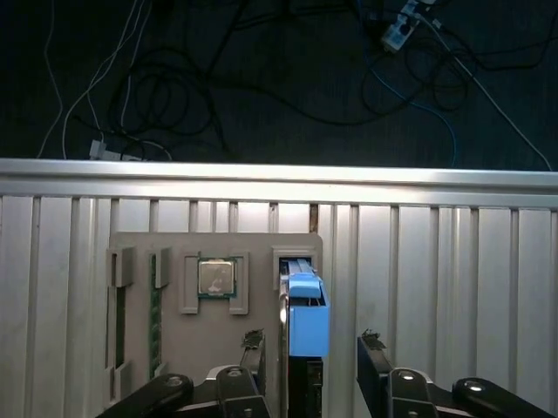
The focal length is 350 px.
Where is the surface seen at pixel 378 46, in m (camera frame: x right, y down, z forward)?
(0.339, -0.565, 1.160)

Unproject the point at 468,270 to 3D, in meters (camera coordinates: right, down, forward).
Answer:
(0.187, 0.056, 0.337)

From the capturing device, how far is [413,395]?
0.099 metres

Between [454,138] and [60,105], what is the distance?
4.520ft

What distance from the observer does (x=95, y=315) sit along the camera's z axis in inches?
13.32

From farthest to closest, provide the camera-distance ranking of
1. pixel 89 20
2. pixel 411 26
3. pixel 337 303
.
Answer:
pixel 89 20
pixel 411 26
pixel 337 303

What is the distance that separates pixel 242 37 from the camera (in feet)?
3.836

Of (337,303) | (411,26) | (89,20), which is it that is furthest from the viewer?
(89,20)

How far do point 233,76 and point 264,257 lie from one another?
3.259 ft

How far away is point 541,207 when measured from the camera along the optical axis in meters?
0.338

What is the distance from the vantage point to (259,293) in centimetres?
33.0

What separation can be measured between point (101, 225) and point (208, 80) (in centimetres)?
96.0

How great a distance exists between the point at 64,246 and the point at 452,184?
39.0 centimetres

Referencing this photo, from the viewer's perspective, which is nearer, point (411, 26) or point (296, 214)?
point (296, 214)

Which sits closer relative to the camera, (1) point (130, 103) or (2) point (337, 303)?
(2) point (337, 303)

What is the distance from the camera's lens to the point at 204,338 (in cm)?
33.1

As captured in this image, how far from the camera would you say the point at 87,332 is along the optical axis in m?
0.338

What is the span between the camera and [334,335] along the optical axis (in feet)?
1.106

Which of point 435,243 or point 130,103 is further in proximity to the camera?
point 130,103

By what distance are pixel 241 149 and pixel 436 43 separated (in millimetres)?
750

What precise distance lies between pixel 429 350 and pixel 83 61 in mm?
1392

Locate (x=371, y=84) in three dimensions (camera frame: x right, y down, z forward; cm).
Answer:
(31.4, -43.7, 116.1)

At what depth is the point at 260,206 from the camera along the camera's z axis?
342mm
